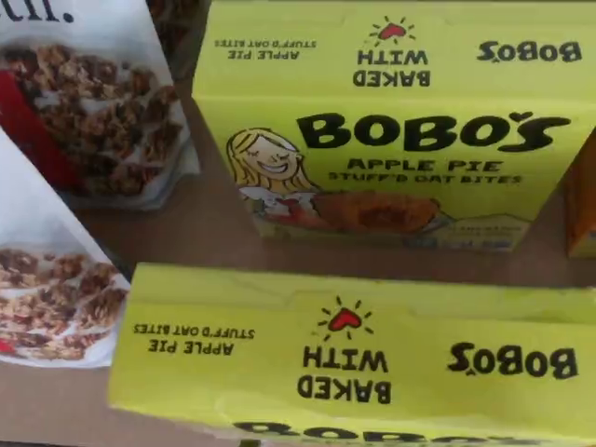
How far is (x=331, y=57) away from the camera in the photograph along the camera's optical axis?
0.723 ft

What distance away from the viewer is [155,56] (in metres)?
0.282

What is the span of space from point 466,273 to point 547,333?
0.165 meters

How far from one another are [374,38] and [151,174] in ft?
0.578

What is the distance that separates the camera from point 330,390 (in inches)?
6.88

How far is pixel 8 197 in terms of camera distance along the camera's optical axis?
0.207 meters

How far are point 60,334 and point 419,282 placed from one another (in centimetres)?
19.7

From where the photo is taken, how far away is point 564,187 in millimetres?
350

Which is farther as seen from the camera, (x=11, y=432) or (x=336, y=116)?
(x=11, y=432)

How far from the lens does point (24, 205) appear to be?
8.35 inches

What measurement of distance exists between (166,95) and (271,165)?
0.284 ft

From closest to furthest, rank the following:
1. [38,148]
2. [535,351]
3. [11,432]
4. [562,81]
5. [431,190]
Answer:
[535,351]
[562,81]
[431,190]
[38,148]
[11,432]

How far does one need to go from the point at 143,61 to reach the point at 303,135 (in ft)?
0.329

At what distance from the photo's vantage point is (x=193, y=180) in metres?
0.379

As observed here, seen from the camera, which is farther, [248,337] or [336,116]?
[336,116]

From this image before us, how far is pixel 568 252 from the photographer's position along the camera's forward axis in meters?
0.332

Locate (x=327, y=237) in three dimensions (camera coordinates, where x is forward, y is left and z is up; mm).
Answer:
(342, -13, -2)

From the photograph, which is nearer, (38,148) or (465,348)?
(465,348)

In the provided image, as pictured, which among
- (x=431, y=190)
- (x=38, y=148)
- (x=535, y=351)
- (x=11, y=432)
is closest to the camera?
(x=535, y=351)

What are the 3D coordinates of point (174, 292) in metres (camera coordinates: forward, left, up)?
(0.193, 0.045, -0.020)

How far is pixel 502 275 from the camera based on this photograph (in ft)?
1.097

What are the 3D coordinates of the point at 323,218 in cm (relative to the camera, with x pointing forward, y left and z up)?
(31.6, -1.0, 0.9)

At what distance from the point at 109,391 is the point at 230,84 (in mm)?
121
